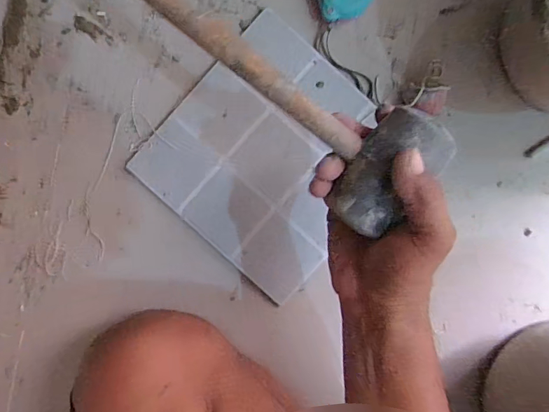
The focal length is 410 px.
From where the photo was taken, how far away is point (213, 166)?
0.483m

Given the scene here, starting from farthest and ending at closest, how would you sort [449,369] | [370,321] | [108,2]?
[449,369] → [108,2] → [370,321]

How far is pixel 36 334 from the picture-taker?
0.502 m

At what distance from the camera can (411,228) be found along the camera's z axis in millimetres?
276

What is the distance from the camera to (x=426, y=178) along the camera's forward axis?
0.877ft

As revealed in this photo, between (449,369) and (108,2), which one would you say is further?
(449,369)

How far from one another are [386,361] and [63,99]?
1.478 feet

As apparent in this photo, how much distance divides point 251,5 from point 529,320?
496mm

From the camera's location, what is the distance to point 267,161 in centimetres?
48.2

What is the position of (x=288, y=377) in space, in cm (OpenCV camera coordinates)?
(1.6, 20.3, 49.4)

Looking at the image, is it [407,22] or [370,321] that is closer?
[370,321]

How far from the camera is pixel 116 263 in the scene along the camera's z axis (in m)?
0.501

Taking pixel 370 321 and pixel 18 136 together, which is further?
pixel 18 136

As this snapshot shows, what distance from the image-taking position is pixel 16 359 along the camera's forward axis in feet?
1.646

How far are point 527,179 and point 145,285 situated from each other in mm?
485

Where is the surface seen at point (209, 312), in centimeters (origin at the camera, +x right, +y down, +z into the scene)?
(-8.0, 13.1, 50.9)

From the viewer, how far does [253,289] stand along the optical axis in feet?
1.636

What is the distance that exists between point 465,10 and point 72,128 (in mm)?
484

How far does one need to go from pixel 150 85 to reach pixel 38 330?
33.1cm

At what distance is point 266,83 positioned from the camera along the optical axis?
11.79 inches

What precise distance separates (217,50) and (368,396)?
0.953ft

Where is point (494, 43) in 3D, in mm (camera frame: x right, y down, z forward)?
(255, -189, 482)

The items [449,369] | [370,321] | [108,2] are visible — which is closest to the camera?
[370,321]
